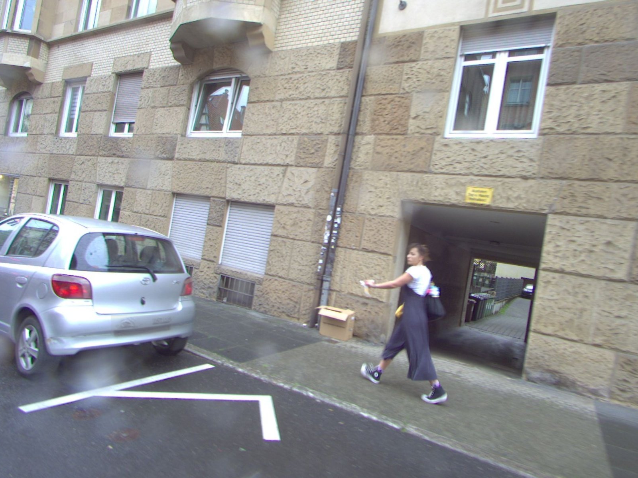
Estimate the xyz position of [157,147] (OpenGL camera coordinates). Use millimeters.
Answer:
(-4124, 2254, -10272)

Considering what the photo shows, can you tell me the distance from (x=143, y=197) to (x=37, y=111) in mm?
7264

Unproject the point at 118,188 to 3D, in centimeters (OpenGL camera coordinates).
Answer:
(-561, 135, -1121)

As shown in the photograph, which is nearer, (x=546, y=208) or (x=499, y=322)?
(x=546, y=208)

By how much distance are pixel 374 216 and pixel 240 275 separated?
3195 mm

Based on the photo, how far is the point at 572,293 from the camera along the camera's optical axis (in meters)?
5.17

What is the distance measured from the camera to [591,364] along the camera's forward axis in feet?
16.3

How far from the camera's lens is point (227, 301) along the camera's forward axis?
8538mm

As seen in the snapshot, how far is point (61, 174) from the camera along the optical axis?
12.8 m

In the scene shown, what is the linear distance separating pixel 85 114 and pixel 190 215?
584 cm

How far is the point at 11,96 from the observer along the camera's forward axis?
15.5 metres

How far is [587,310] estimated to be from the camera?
5068mm

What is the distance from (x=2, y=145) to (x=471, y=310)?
19.4 m

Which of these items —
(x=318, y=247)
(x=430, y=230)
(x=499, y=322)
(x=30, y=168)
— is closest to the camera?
(x=318, y=247)

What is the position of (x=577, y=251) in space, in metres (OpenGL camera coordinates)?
(3.47, -0.16, -5.18)

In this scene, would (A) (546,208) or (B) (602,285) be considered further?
(A) (546,208)

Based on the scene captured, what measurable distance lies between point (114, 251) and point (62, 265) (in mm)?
1447

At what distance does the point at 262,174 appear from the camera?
27.2ft

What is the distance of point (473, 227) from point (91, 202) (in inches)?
413

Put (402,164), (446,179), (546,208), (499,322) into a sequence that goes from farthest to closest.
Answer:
1. (499,322)
2. (402,164)
3. (446,179)
4. (546,208)

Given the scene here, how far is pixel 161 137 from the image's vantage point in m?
10.2

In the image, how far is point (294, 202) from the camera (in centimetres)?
775

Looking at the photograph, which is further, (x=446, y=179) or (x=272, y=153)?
(x=272, y=153)
